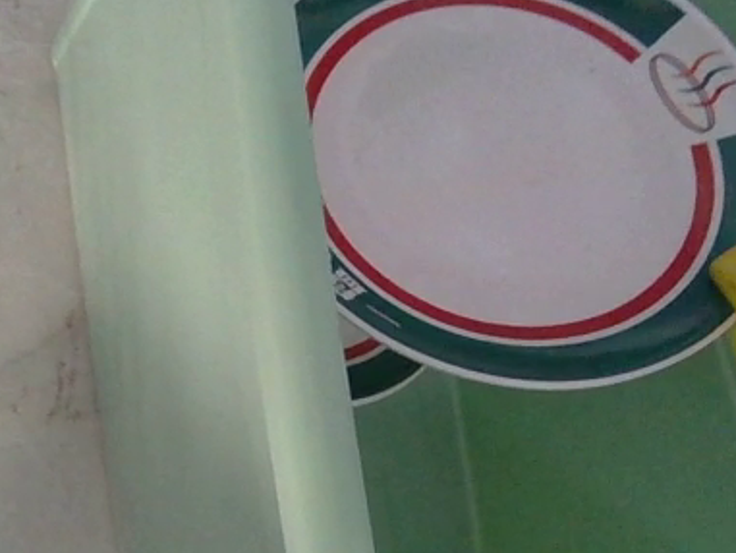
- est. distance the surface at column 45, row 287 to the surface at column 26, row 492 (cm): 8.2
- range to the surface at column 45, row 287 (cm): 29.4
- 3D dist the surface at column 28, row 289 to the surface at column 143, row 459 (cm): 9.1
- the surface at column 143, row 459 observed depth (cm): 25.2
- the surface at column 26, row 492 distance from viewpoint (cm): 27.3
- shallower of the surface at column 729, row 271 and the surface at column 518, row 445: surface at column 729, row 271
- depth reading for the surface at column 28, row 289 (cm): 28.9
